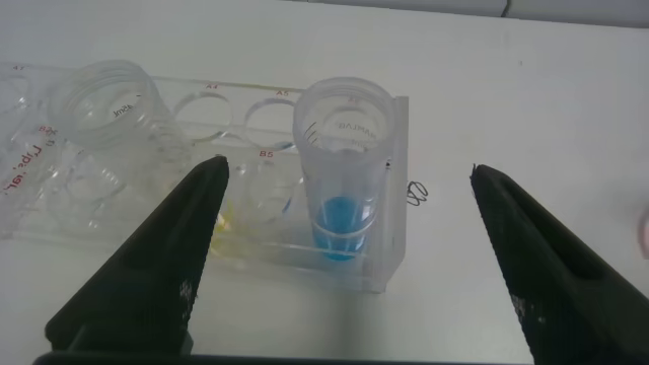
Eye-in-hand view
The range from the camera to point (386,210) is 212 mm.
The range from the camera to point (245,98) is 259 mm.
The range from the camera to point (127,224) is 209 mm.
The range from the camera to point (87,31) is 303 mm.
The range from the camera to point (328,310) is 185 mm.
The range from the camera to point (638,138) is 237 mm.
